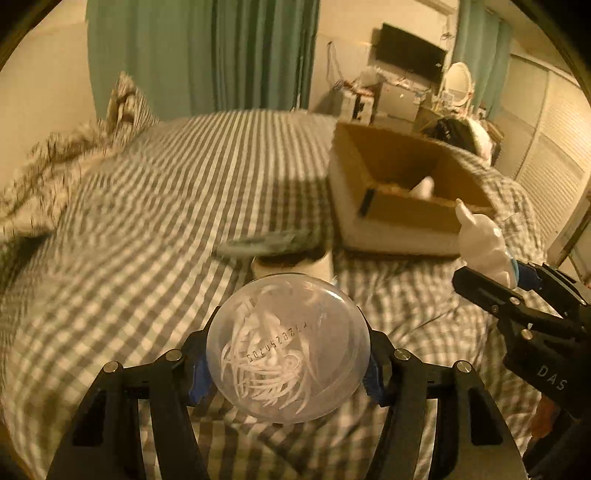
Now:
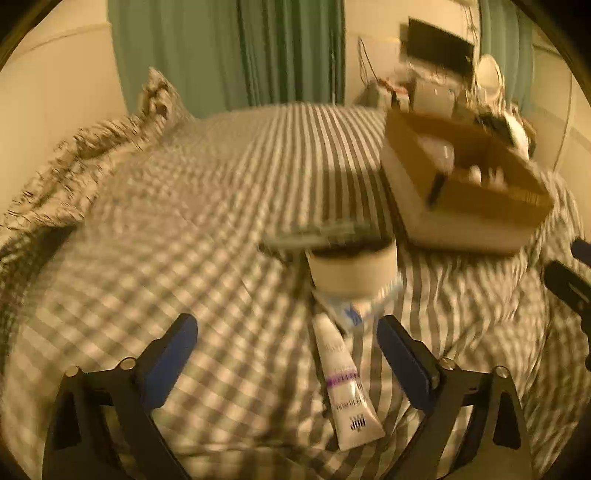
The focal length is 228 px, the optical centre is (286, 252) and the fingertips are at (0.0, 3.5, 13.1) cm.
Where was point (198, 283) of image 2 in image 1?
[160, 289]
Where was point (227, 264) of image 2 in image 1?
[184, 271]
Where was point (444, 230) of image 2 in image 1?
[378, 239]
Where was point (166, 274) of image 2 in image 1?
[133, 283]
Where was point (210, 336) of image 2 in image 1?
[173, 335]
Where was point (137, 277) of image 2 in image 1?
[111, 286]
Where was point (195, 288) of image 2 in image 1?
[158, 294]
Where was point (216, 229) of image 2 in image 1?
[176, 238]
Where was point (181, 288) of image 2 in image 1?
[146, 295]
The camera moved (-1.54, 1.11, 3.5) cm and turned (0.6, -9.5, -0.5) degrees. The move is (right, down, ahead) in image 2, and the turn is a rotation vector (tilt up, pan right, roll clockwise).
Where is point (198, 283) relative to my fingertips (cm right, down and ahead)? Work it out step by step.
In image 1: (160, 289)
Lens distortion: too large to triangulate
Depth by eye: about 17.1 cm
Right of the camera: about -7.1 cm
Down from the camera: about 2.4 cm
Offset = (right, down, depth) - fingertips = (-7.1, 2.4, 17.1) - (0.0, 3.5, 13.1) = (-7.1, -1.1, 4.0) cm
Between the fingers? no
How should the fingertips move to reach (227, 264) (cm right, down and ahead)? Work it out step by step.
In image 1: (184, 271)
Lens distortion: small
Without the rotation = (184, 271) rotated by (-0.6, 9.5, 0.5) degrees = (226, 272)
Disparity in y = 272 - 264 = 8 px, too small to triangulate
Depth by eye: about 20.1 cm
Right of the camera: about -5.4 cm
Down from the camera: about 1.0 cm
Offset = (right, down, depth) - fingertips = (-5.4, 1.0, 20.1) - (0.0, 3.5, 13.1) = (-5.4, -2.5, 7.0) cm
Between the fingers? no
